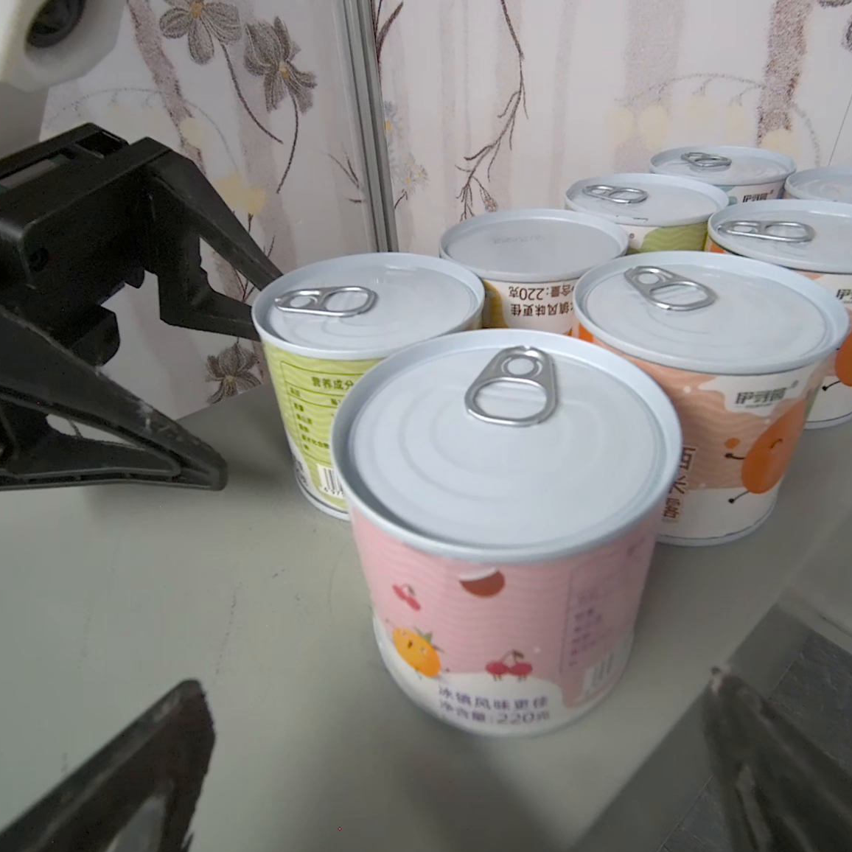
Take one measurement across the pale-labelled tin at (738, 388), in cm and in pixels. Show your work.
Real size ≈ 8.2 cm
Edge pixels: (684, 252), (778, 488)
Size in pixels = √((778 - 684)² + (488 - 252)²) = 254 px
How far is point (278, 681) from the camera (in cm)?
13.2
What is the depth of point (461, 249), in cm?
20.5
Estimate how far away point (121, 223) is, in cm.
17.8
